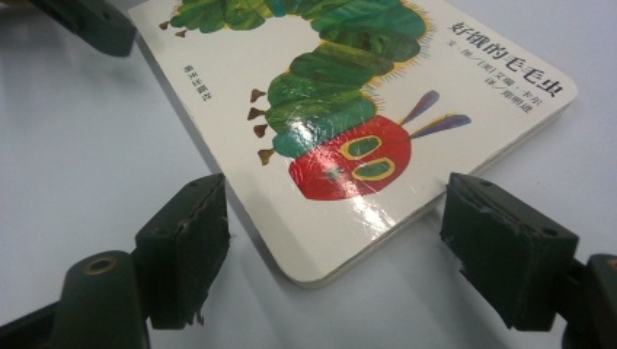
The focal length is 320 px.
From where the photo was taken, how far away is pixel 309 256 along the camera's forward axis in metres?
0.087

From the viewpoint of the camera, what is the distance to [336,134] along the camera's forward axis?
10.5 cm

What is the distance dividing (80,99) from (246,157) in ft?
0.389

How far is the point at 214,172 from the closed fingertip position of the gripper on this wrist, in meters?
0.044

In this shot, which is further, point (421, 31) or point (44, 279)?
point (421, 31)

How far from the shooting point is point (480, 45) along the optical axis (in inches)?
4.88

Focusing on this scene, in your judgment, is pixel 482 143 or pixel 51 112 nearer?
pixel 482 143

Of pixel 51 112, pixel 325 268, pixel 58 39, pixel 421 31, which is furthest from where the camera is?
pixel 58 39

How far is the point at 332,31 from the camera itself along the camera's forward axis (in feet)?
0.461

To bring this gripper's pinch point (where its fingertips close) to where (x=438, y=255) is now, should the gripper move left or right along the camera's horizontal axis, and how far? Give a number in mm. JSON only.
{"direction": "right", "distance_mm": 33}

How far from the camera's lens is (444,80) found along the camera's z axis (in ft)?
0.376

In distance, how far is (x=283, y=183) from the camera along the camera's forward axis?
0.323ft

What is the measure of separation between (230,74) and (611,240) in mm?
146

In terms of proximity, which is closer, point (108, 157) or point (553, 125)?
point (553, 125)

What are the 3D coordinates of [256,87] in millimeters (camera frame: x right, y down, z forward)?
(-20, -34, 125)

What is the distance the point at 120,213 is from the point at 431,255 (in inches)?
4.58

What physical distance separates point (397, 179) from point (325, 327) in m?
0.050

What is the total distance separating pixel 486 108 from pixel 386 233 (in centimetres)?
5.5

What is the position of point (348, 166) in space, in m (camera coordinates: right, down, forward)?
(0.013, -0.002, 0.099)

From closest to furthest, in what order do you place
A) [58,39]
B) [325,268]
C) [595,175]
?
[325,268]
[595,175]
[58,39]

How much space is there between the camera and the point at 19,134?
154 mm

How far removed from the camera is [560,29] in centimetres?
14.8

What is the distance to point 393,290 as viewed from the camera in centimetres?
9.8

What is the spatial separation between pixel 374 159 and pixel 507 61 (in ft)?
0.220

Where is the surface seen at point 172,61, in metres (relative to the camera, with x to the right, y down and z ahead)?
(-0.063, -0.053, 0.147)

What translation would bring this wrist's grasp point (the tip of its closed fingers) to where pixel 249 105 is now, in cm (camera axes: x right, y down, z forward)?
(-3.1, -3.3, 0.7)

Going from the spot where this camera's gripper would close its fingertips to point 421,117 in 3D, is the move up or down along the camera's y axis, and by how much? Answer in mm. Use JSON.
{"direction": "up", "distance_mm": 26}
